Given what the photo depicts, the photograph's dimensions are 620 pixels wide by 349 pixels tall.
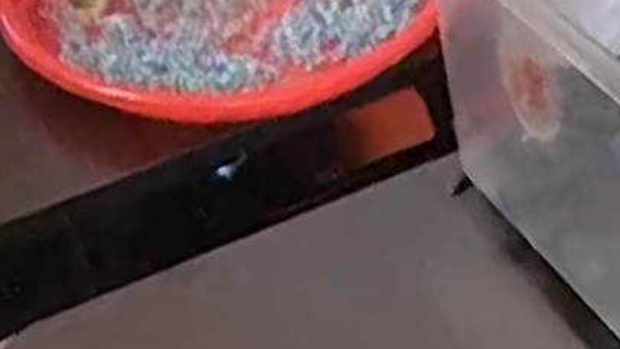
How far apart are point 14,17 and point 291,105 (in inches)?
6.87

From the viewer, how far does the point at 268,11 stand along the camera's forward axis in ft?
1.933

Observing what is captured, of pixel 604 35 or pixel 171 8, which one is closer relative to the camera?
pixel 604 35

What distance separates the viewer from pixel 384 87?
0.557 m

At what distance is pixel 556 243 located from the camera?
44.9 cm

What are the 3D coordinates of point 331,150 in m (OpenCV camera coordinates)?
(0.011, -0.013, 0.580)

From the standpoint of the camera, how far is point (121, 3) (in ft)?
1.977

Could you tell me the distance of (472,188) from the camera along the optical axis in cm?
48.9

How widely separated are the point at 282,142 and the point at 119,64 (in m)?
0.090

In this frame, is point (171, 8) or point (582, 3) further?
point (171, 8)

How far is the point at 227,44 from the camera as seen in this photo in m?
0.574

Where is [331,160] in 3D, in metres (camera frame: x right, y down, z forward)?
(0.011, -0.007, 0.586)

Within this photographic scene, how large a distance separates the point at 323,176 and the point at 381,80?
0.073m

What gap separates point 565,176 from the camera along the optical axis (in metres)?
0.440

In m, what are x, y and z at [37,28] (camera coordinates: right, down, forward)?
(-0.148, -0.079, 0.600)

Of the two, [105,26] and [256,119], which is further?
[105,26]

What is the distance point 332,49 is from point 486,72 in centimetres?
11.5

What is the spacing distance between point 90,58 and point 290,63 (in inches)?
4.07

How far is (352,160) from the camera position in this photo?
0.596 metres

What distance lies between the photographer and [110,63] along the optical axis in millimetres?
562

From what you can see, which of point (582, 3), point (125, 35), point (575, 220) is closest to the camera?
point (575, 220)

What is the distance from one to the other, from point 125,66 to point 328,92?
0.103m

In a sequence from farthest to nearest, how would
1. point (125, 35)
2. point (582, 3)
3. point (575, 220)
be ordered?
point (125, 35) > point (582, 3) > point (575, 220)
